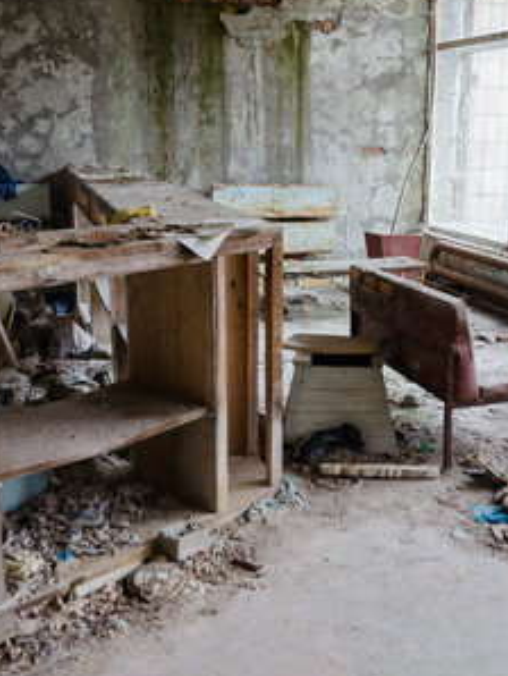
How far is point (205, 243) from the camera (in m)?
2.74
